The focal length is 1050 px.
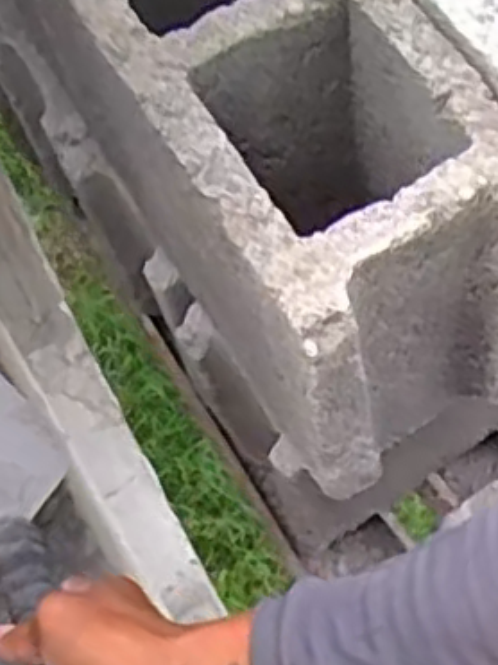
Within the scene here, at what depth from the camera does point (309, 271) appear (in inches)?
15.42

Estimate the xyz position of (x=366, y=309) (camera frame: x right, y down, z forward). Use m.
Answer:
(0.049, -0.009, 0.431)

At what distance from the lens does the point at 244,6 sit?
17.71 inches

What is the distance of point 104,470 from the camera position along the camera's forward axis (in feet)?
6.569

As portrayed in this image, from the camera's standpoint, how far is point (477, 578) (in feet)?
1.298

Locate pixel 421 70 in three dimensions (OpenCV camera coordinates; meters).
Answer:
(0.071, -0.107, 0.431)

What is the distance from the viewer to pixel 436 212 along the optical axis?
15.79 inches

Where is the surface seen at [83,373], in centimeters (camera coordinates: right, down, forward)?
(-25.4, 6.5, 167.4)

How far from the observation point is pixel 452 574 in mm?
402

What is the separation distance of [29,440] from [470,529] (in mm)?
341

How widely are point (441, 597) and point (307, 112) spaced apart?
0.238 metres

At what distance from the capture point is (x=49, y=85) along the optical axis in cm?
68.1

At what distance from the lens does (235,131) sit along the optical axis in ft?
1.606

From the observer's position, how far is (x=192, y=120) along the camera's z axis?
1.403ft
